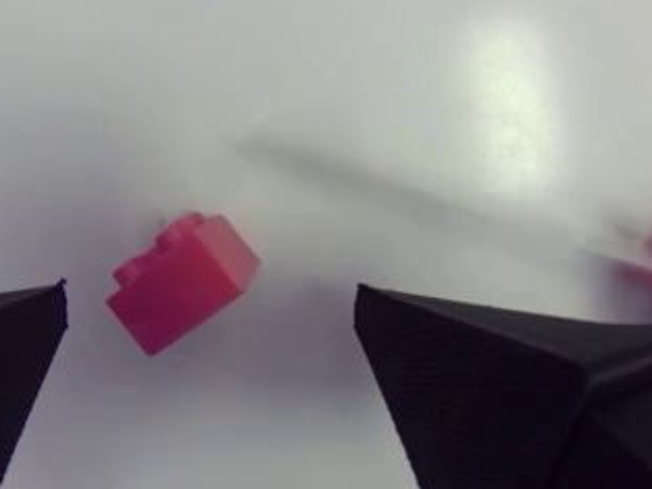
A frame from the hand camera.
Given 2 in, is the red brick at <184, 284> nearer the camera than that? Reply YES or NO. NO.
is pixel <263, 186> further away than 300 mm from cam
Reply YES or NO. NO.
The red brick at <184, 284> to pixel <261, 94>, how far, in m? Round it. Around 0.06 m.
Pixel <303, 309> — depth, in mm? Around 144 mm.
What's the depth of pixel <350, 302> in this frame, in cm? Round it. Around 14 cm.
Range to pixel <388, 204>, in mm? Around 138 mm.
